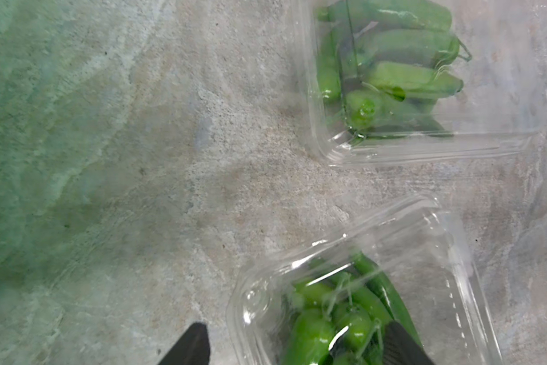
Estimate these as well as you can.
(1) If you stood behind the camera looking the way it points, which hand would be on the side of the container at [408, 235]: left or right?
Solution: right
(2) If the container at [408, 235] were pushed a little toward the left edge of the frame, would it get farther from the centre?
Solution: no
